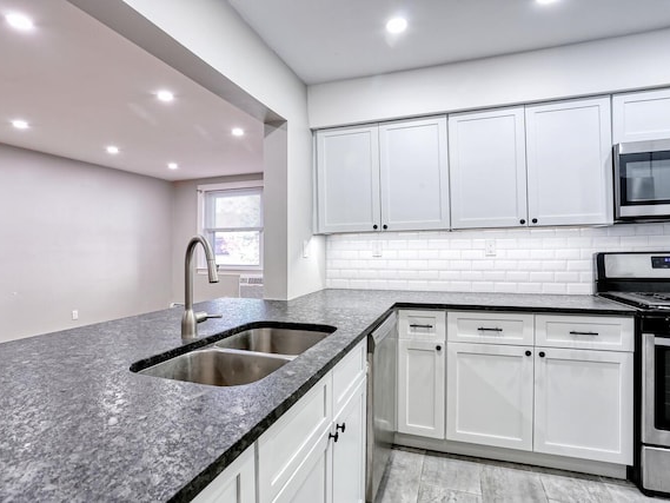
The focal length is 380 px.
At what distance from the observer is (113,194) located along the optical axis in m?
5.57

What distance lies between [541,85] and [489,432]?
2.18 meters

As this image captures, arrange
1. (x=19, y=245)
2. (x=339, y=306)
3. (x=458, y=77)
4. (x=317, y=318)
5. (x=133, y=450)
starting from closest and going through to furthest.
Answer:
(x=133, y=450), (x=317, y=318), (x=339, y=306), (x=458, y=77), (x=19, y=245)

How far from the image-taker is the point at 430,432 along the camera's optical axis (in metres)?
2.35

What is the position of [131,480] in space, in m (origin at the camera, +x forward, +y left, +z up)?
(0.56, 0.31, -0.34)

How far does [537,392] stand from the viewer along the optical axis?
86.2 inches

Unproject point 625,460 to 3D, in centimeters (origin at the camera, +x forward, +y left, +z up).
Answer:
(207, -155, -111)

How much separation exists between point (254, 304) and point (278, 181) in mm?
838

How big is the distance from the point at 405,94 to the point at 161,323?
219cm

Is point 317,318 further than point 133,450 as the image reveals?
Yes

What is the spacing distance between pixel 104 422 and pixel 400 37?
7.87 ft

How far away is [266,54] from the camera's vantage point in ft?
7.60

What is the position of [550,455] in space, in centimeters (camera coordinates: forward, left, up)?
(219, -123, -116)

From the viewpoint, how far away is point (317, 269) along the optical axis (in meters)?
3.06

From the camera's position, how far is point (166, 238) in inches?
260

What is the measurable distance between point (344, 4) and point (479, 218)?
1.54 metres

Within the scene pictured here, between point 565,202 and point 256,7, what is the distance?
2153 millimetres

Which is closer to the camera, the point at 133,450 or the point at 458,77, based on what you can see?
the point at 133,450

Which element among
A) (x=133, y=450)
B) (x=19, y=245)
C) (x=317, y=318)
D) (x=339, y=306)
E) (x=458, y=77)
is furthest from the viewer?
(x=19, y=245)

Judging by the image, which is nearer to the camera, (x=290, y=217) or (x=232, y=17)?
(x=232, y=17)

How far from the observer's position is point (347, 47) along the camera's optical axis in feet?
7.85

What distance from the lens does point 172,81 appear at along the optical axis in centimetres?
273

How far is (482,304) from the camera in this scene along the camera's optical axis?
228 centimetres
